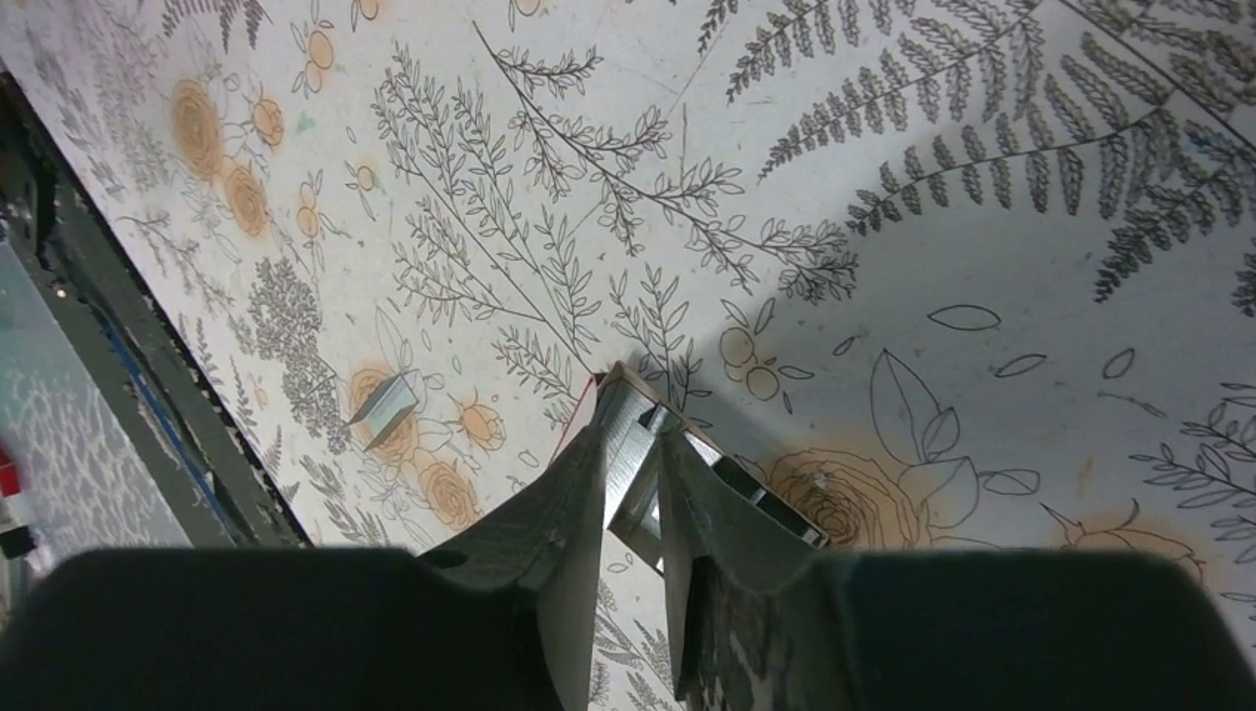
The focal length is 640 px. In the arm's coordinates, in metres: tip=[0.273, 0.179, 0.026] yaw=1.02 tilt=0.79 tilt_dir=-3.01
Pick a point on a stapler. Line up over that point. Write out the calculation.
Stapler: at (640, 482)
Going straight down, the gripper lands at: (677, 412)
Error right in the picture ≈ -0.007 m
Error up in the picture ≈ -0.019 m
Picture right, in the arm's axes = (cos(yaw), sin(yaw)) = (cos(1.02), sin(1.02)) = (0.523, 0.852)
Picture up, in the arm's axes = (-sin(yaw), cos(yaw)) = (-0.852, 0.523)
Move = error right × picture right + error up × picture up = -0.007 × (0.523, 0.852) + (-0.019) × (-0.852, 0.523) = (0.013, -0.016) m
Target = tip + move = (0.273, 0.179) + (0.013, -0.016) = (0.286, 0.163) m
Distance to move = √(0.013² + (-0.016)²) = 0.021 m
Lined up to begin with (within 0.02 m)? 0.021 ≥ 0.02, so no
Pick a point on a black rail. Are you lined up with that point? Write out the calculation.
Black rail: at (134, 371)
Going straight down, the gripper lands at: (677, 412)
Error right in the picture ≈ -0.362 m
Error up in the picture ≈ -0.047 m, ignoring height (the point only appears above the landing spot because of the viewpoint)
Picture right, in the arm's axes = (cos(yaw), sin(yaw)) = (cos(1.02), sin(1.02)) = (0.523, 0.852)
Picture up, in the arm's axes = (-sin(yaw), cos(yaw)) = (-0.852, 0.523)
Move = error right × picture right + error up × picture up = -0.362 × (0.523, 0.852) + (-0.047) × (-0.852, 0.523) = (-0.149, -0.333) m
Target = tip + move = (0.273, 0.179) + (-0.149, -0.333) = (0.124, -0.154) m
Distance to move = √((-0.149)² + (-0.333)²) = 0.365 m
Lined up (within 0.02 m)? 0.365 ≥ 0.02, so no
